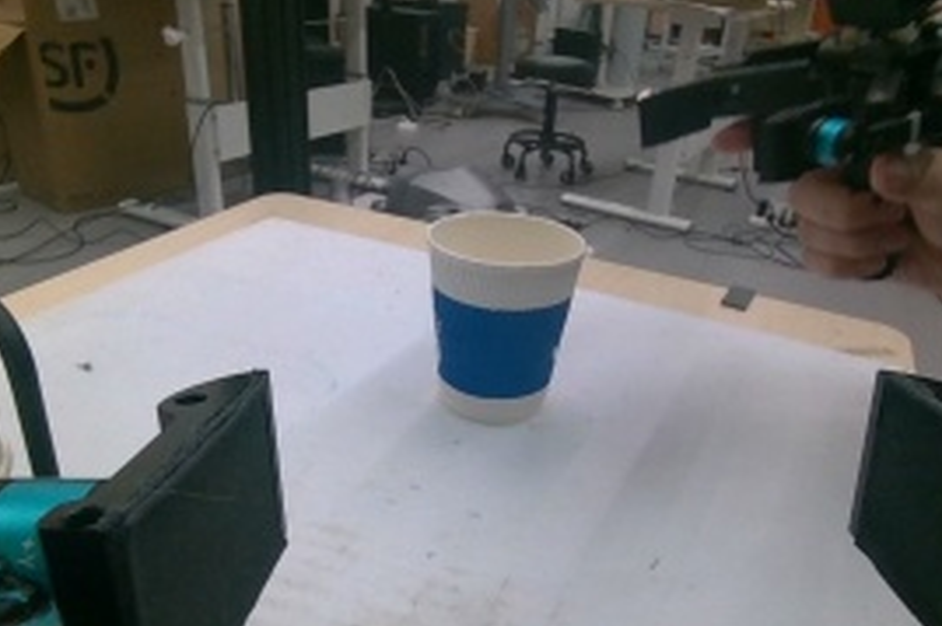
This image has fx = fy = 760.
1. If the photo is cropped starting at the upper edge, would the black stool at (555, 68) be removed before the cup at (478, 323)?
Yes.
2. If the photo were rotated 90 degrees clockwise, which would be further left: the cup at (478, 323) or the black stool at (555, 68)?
The cup.
